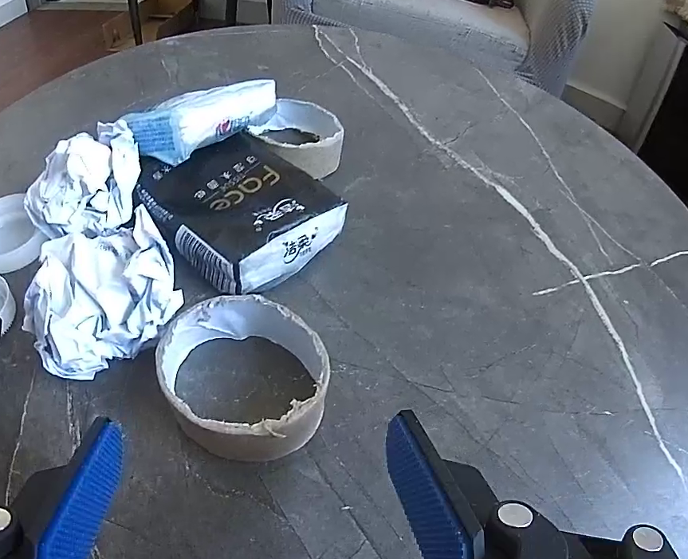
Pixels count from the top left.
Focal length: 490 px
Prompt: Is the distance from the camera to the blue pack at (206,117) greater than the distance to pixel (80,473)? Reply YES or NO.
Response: YES.

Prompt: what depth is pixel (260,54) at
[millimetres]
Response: 313

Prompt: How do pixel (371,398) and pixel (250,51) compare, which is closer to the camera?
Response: pixel (371,398)

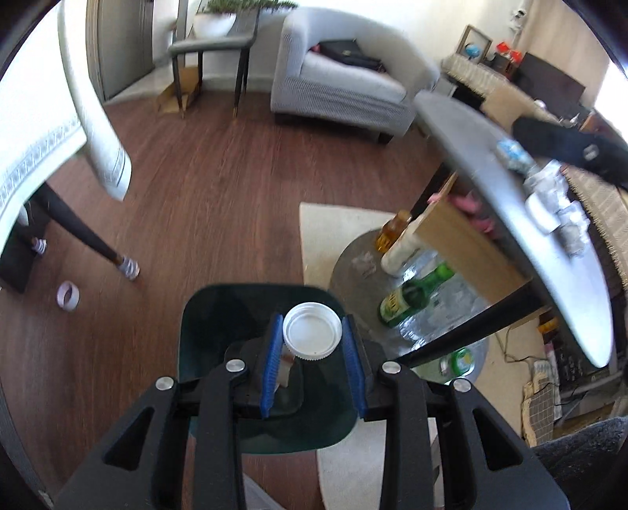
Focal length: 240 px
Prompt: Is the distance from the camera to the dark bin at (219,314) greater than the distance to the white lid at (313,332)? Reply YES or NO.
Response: YES.

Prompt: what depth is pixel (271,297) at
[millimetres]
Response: 351

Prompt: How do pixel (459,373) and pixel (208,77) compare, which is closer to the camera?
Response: pixel (459,373)

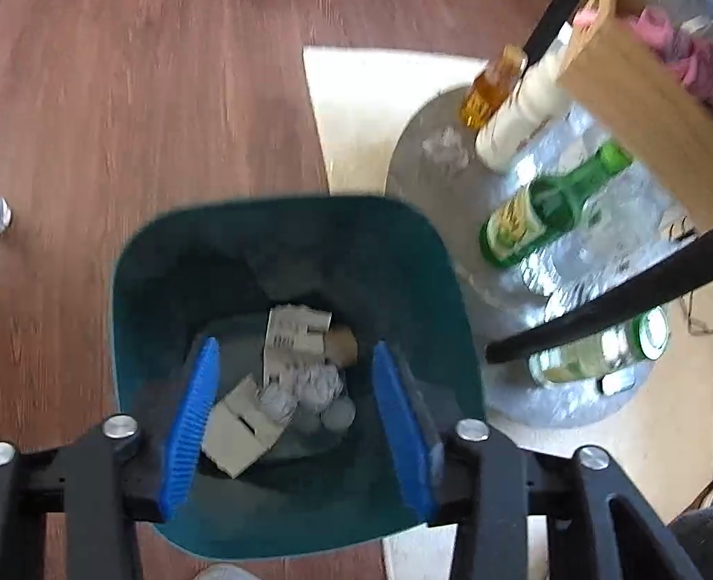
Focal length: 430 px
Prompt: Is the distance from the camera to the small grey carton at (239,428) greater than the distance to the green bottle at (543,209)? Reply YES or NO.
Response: YES.

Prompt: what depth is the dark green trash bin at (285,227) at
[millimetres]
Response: 308

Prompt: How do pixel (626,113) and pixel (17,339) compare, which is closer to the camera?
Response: pixel (626,113)

